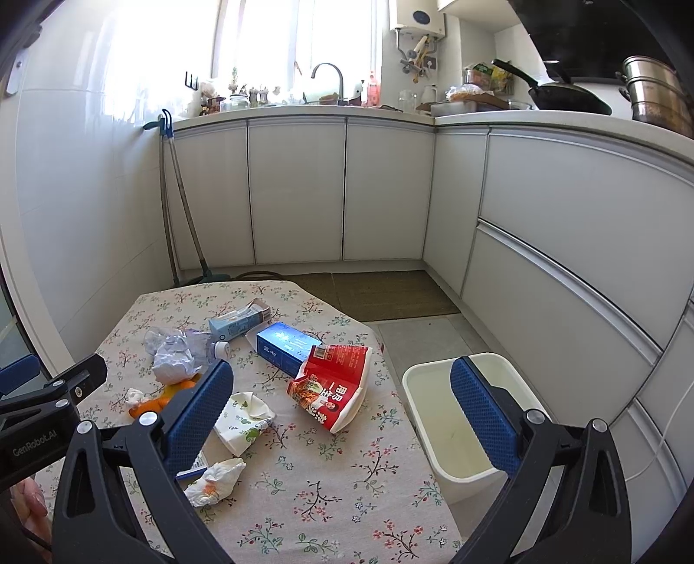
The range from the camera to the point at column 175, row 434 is 2.4 inches.
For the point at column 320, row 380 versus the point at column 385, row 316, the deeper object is the point at column 385, row 316.
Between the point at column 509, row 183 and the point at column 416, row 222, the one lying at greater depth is the point at column 416, row 222.
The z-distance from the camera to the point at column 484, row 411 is 3.0 inches.
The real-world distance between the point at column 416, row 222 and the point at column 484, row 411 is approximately 47.4 inches.
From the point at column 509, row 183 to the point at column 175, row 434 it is 33.5 inches.
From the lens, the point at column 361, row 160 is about 40.2 inches away.
